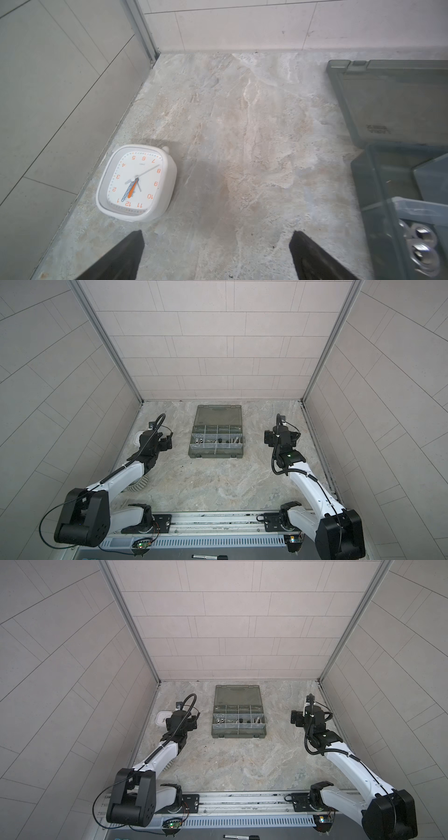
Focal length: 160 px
Input: How far is it from the fingertips to the white square clock at pixel <137, 182>? (Unit: mm) A rough figure will do. Write numbers in words.
Output: One hundred fifty-four millimetres
